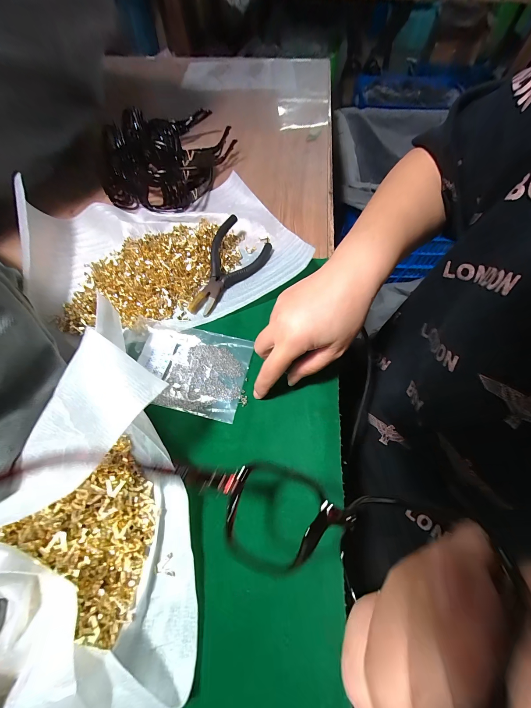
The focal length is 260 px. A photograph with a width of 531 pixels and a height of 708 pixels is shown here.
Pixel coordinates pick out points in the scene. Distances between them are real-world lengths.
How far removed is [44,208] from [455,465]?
0.682m

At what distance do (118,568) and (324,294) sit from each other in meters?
0.263

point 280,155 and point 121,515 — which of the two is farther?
point 280,155

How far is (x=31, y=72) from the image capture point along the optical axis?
367 mm

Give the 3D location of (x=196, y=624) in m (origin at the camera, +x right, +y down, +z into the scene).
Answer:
(-0.049, 0.191, 0.183)

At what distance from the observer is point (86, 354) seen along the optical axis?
0.198 metres

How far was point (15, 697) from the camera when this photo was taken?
14.4cm

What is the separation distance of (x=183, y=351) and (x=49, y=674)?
230 millimetres

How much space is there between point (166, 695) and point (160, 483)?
125 millimetres

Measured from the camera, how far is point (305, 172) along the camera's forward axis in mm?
470

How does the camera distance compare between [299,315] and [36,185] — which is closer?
[299,315]

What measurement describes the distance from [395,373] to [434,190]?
18.9cm

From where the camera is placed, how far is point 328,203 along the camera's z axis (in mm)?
429

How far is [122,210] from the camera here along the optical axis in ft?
1.311

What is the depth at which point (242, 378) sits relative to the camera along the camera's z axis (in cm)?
27.5

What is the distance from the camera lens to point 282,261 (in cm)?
34.2

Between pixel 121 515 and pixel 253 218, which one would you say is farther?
pixel 253 218

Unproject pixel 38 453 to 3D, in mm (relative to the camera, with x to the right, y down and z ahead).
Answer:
(-168, 74, 192)

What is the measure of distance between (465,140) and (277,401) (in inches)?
11.39

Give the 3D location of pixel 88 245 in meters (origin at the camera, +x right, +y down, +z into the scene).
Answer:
(-0.261, -0.160, 0.382)

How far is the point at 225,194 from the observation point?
429mm

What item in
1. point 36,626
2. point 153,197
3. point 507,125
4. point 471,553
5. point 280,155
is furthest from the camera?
point 280,155

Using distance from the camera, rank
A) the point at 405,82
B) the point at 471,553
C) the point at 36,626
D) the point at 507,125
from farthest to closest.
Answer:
1. the point at 405,82
2. the point at 507,125
3. the point at 36,626
4. the point at 471,553
